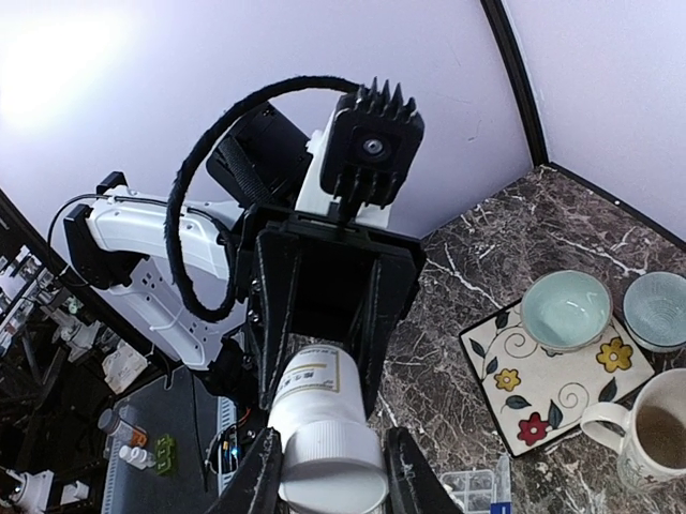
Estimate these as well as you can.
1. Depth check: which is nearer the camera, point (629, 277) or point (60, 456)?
point (629, 277)
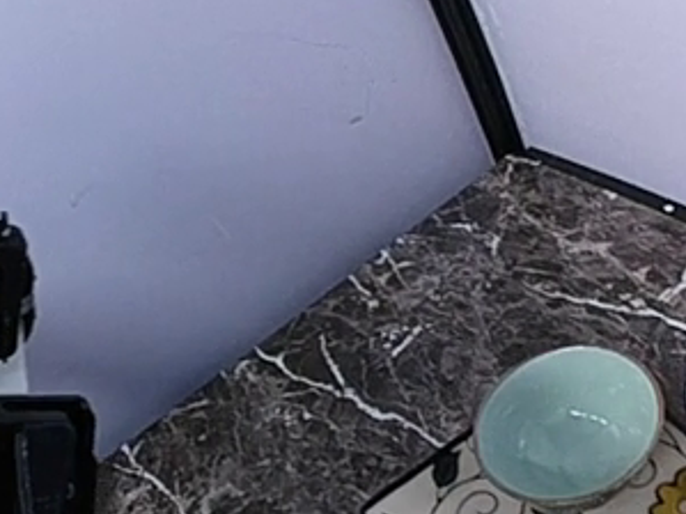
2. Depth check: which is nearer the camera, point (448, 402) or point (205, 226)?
point (448, 402)
